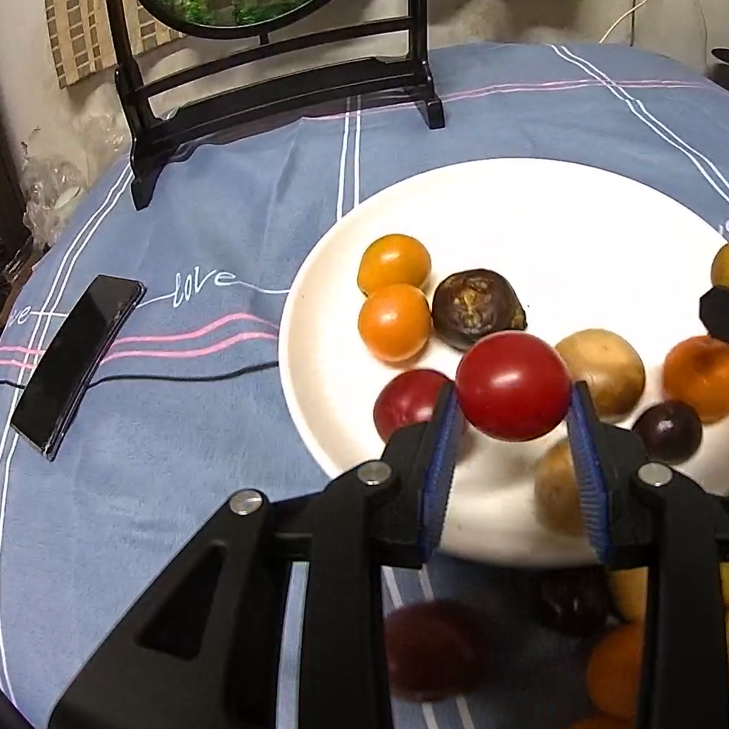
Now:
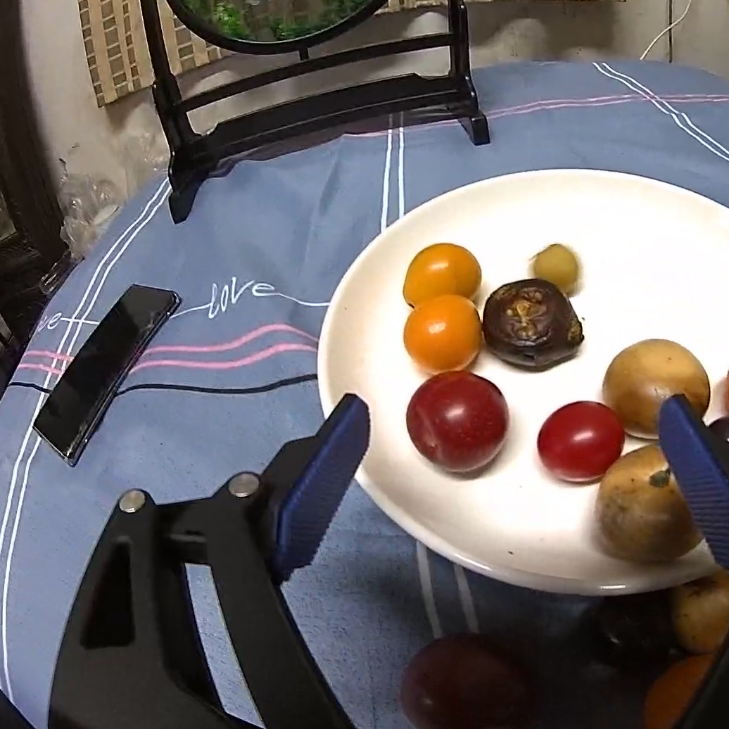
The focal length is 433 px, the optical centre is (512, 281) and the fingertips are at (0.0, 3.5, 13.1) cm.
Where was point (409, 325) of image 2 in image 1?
[363, 314]
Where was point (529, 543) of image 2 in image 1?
[475, 519]
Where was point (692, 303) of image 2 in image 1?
[633, 292]
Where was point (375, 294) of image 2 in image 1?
[331, 282]
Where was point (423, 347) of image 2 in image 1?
[376, 334]
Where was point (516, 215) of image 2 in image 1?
[467, 204]
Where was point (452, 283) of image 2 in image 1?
[403, 272]
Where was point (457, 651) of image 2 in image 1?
[414, 618]
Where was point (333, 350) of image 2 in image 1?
[293, 338]
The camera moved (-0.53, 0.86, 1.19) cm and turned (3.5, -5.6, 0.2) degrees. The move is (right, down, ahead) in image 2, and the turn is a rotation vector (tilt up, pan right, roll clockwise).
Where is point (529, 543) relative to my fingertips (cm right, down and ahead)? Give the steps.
In image 1: (475, 519)
Lens distortion: too large to triangulate
Depth by eye ≈ 13.3 cm
Right of the camera ≈ 0.6 cm
Down from the camera ≈ 9.3 cm
Offset = (right, down, depth) - fingertips = (0.6, 9.3, 13.3) - (0.0, 3.5, 13.1) = (0.6, 5.8, 0.2) cm
Would closing now pinch that exact spot? no
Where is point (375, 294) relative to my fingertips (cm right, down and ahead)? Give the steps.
In image 1: (331, 282)
Lens distortion: small
Corrected for the turn = (331, 282) rotated by (-3.5, 5.6, -0.2) degrees = (379, 309)
Shift in y = 309 - 294 = 15 px
Pixels from centre = 309 - 281 = 28 px
Depth = (focal length * move down - pixels from centre * move ahead) / shift = (433 * 0.86 - 28 * 1.19) / 15 = (372.38 - 33.32) / 15 = 339.06 / 15 = 22.6 cm
Right of the camera ≈ -7.4 cm
Down from the camera ≈ 0.7 cm
Offset = (right, down, depth) - fingertips = (-7.4, 0.7, 22.6) - (0.0, 3.5, 13.1) = (-7.4, -2.8, 9.5) cm
Would closing now pinch that exact spot? no
